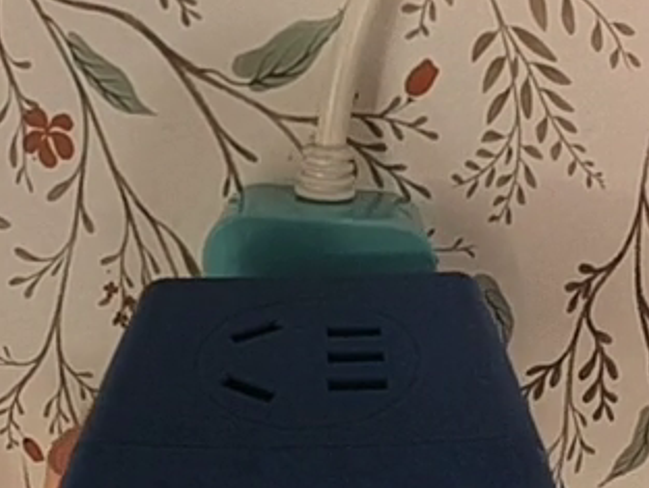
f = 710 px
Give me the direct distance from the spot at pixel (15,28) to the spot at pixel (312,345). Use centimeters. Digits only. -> 11.9
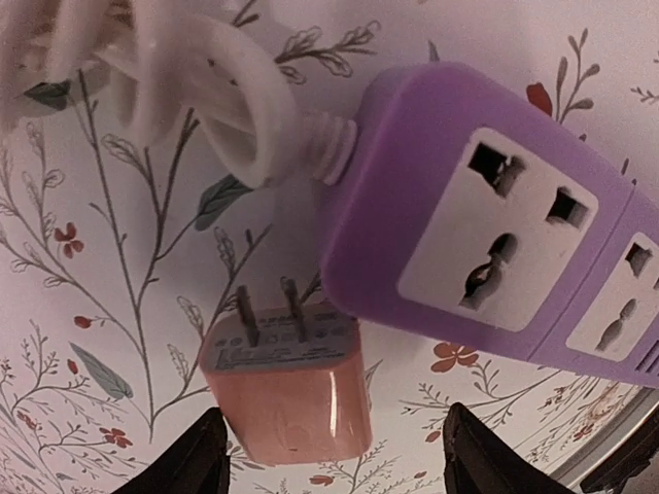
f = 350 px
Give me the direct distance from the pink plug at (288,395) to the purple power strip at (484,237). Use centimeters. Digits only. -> 5.9
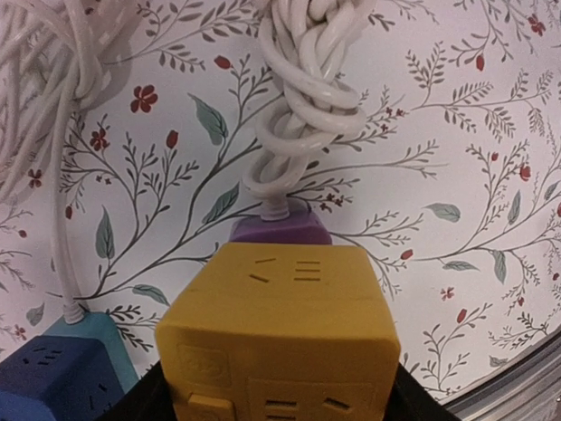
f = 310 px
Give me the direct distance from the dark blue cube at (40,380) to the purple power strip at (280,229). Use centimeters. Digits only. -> 13.7
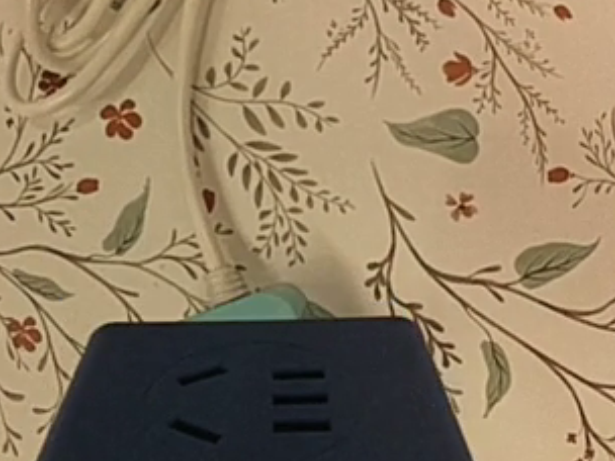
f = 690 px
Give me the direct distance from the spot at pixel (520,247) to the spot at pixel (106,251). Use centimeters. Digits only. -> 15.5
